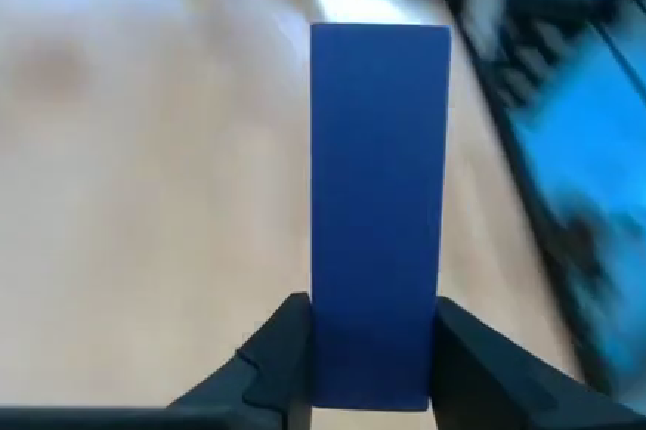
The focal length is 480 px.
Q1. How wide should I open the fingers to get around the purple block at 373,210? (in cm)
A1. approximately 2.5 cm

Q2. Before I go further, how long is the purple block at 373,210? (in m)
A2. approximately 0.075 m

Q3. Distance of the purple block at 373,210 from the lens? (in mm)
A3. approximately 93 mm

